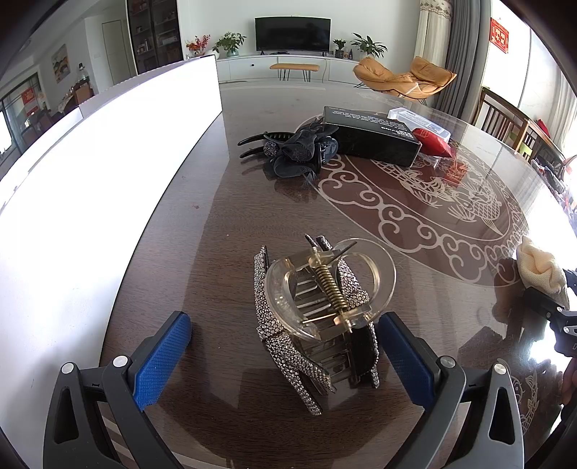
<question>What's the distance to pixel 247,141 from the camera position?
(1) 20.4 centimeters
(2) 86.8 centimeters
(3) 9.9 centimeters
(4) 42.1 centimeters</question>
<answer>1</answer>
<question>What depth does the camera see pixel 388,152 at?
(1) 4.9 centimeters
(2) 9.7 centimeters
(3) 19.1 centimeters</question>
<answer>3</answer>
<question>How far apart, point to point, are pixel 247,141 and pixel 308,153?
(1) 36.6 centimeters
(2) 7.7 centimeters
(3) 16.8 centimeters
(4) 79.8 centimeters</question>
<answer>2</answer>
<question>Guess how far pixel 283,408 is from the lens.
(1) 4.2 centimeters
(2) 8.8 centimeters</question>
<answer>2</answer>
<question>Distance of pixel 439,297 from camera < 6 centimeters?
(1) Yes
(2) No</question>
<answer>2</answer>
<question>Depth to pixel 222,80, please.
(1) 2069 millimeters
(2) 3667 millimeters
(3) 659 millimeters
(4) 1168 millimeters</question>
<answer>1</answer>
